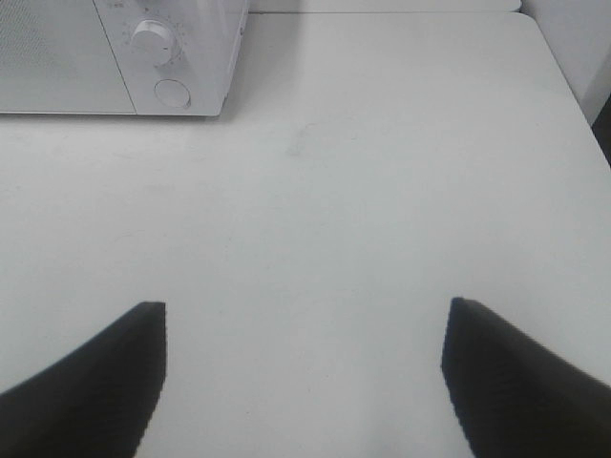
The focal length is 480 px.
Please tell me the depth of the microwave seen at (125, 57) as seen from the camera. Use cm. 47.2 cm
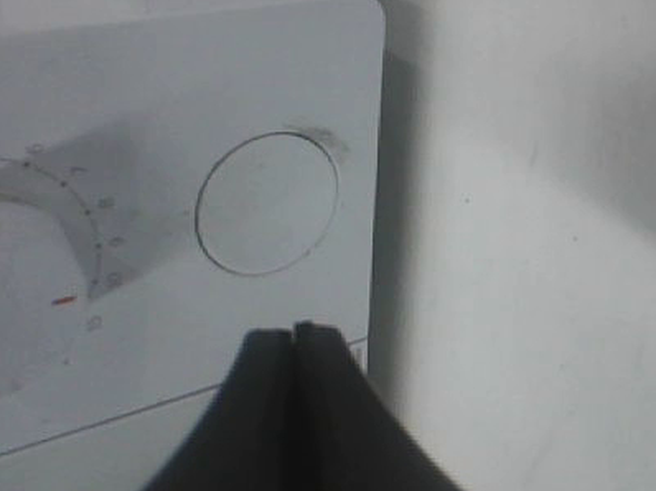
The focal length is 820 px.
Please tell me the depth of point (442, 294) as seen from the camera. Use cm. 21.7 cm
